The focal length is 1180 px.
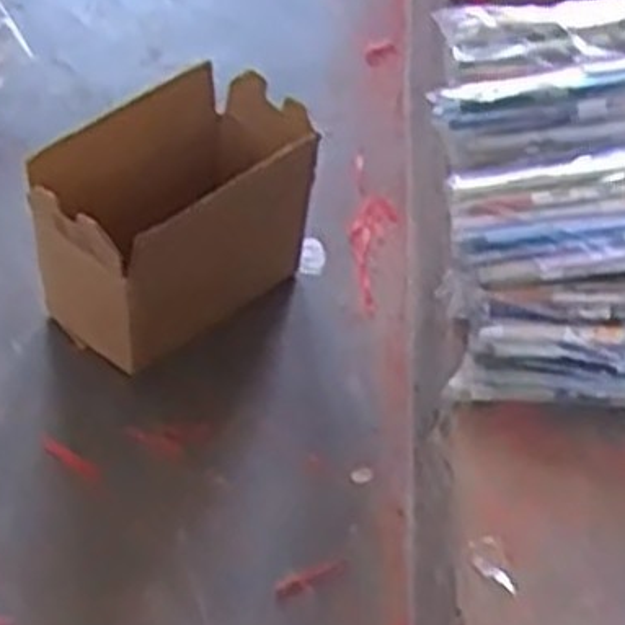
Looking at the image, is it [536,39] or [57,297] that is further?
[57,297]

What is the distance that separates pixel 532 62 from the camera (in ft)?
2.96

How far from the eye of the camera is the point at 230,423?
993 mm

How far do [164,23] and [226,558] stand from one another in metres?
0.68

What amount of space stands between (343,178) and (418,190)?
80 millimetres

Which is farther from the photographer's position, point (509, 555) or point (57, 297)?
point (57, 297)

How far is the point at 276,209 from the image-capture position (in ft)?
3.18

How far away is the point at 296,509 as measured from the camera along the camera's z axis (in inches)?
37.03

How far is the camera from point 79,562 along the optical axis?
0.89m

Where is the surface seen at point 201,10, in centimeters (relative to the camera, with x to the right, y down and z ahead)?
(-12.9, -34.5, 137.8)

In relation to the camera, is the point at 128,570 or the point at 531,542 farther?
the point at 128,570

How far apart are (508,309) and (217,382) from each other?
318mm

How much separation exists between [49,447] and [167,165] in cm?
25.4

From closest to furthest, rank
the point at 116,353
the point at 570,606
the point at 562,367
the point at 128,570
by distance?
the point at 570,606, the point at 562,367, the point at 128,570, the point at 116,353

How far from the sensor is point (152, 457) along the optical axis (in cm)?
97.1

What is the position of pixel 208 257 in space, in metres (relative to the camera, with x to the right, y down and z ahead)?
(-0.084, -0.044, 0.946)

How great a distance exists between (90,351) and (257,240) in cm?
17.6

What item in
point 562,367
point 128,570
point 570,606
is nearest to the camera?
point 570,606

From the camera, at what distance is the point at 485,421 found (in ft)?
2.59

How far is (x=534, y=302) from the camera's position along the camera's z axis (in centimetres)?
78.1

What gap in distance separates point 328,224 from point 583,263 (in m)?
0.38

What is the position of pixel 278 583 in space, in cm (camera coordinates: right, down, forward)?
(-2.6, 20.8, 89.8)

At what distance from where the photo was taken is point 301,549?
3.027 feet
